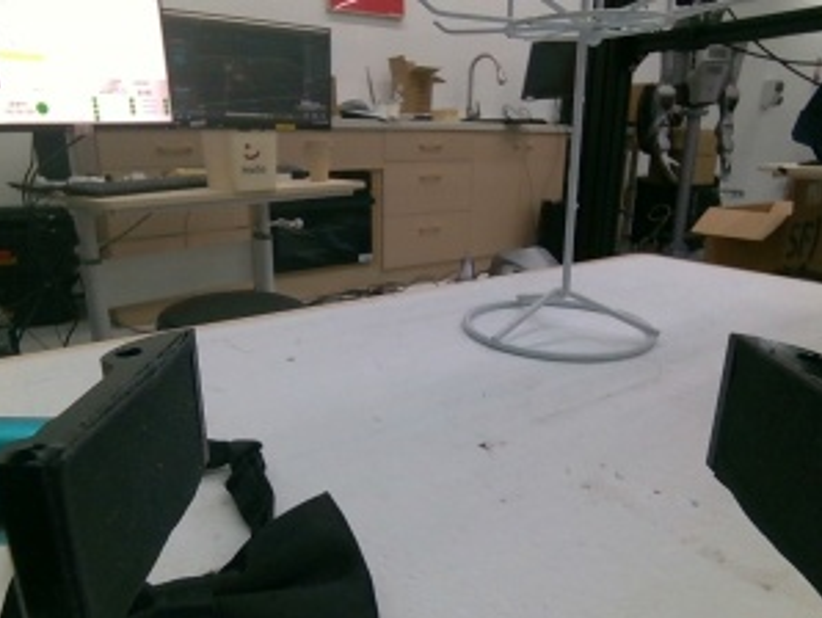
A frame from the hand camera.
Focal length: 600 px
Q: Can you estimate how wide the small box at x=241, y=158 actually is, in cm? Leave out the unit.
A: 18.1
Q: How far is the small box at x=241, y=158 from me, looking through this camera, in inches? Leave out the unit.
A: 57.8
